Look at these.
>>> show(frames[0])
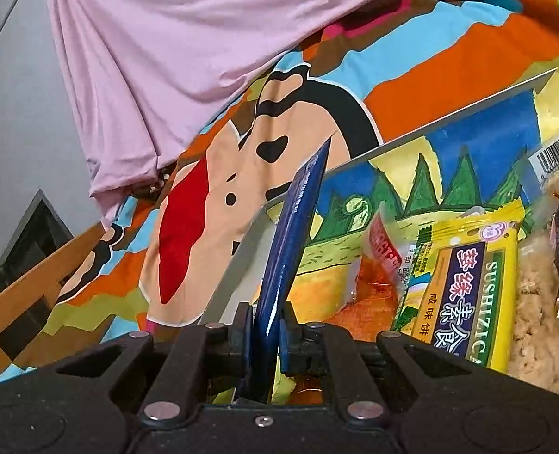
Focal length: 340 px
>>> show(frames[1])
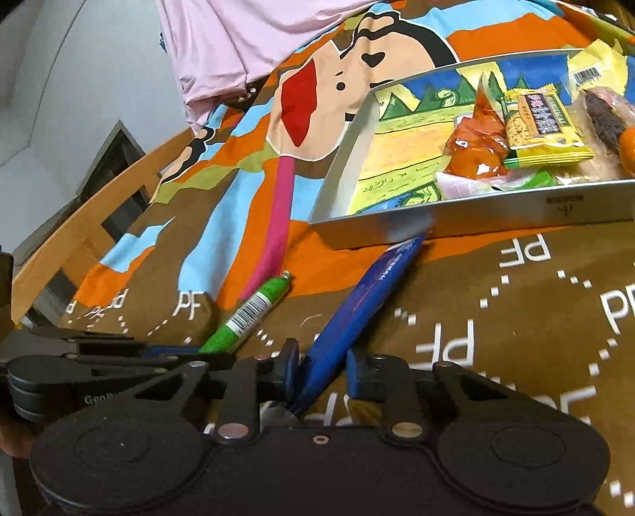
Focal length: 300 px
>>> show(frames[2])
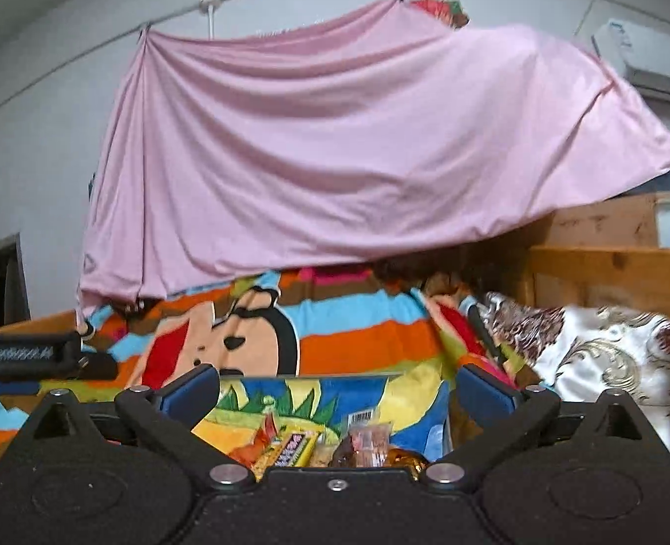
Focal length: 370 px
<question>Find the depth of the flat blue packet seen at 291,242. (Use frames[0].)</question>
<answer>approx. 5.2 inches</answer>
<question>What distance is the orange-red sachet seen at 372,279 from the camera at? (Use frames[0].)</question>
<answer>approx. 6.4 inches</answer>
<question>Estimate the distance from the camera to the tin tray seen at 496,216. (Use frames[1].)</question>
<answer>approx. 6.0 inches</answer>
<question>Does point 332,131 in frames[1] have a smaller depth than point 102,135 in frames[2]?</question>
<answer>yes</answer>
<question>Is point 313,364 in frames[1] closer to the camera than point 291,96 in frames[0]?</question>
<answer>yes</answer>
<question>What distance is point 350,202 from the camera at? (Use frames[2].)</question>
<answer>approx. 29.9 inches</answer>
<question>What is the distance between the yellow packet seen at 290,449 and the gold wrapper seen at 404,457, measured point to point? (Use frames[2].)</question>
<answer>approx. 4.7 inches</answer>
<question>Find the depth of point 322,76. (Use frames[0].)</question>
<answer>approx. 15.8 inches</answer>
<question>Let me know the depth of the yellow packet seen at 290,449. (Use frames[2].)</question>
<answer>approx. 14.0 inches</answer>
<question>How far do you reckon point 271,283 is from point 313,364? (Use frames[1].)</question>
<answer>approx. 4.2 inches</answer>
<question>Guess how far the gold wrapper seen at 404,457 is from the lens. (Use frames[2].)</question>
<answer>approx. 12.4 inches</answer>
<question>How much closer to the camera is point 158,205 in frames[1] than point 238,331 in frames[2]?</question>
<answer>9.1 inches</answer>
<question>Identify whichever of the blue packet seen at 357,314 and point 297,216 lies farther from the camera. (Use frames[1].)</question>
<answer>point 297,216</answer>
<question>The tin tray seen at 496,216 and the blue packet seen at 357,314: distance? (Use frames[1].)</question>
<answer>approx. 4.0 inches</answer>
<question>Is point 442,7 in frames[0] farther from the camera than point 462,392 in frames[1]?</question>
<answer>yes</answer>
